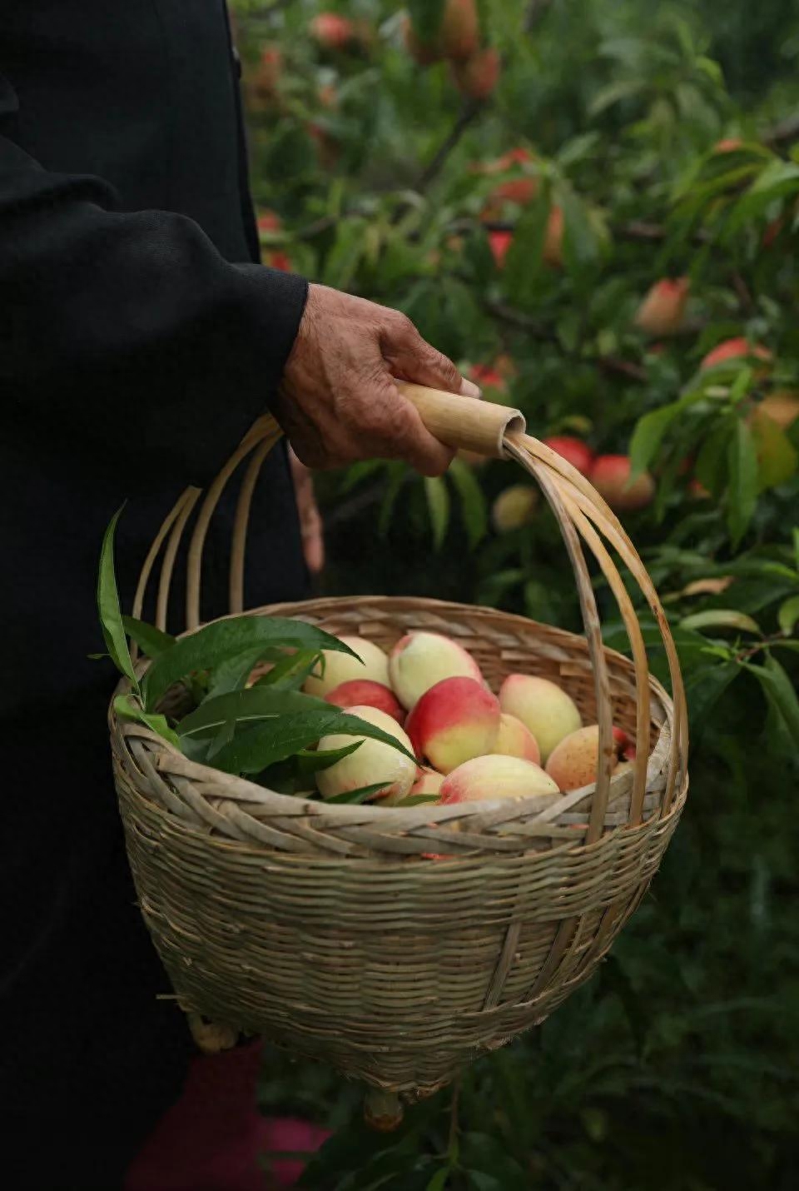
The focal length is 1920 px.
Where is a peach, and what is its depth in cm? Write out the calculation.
Location: (495, 780)
Endpoints: (442, 785), (552, 778)
Span in pixels = √((552 - 442)² + (785 - 778)²) = 110 px
Actual span ≈ 6.3 cm
Distance from the camera = focal length × actual span / span in pixels = 1920 × 6.3 / 110 = 110.0 cm
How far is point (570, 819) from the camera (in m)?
1.003
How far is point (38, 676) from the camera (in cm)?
123.5
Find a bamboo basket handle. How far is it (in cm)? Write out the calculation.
Location: (569, 514)
Endpoints: (235, 456), (674, 647)
Span in pixels = √((674 - 235)² + (647 - 456)²) = 479 px
Actual span ≈ 27.0 cm
Distance from the camera = focal length × actual span / span in pixels = 1920 × 27.0 / 479 = 108.2 cm
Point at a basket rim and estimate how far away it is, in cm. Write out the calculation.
Location: (375, 810)
Endpoints: (108, 725), (666, 748)
Span in pixels = √((666 - 108)² + (748 - 725)²) = 558 px
Actual span ≈ 29.1 cm
Distance from the camera = focal length × actual span / span in pixels = 1920 × 29.1 / 558 = 100.1 cm
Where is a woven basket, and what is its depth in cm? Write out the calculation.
Location: (379, 874)
Endpoints: (212, 1047), (617, 523)
Span in pixels = √((617 - 212)² + (1047 - 523)²) = 662 px
Actual span ≈ 35.3 cm
Distance from the camera = focal length × actual span / span in pixels = 1920 × 35.3 / 662 = 102.4 cm
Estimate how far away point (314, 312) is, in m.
1.113
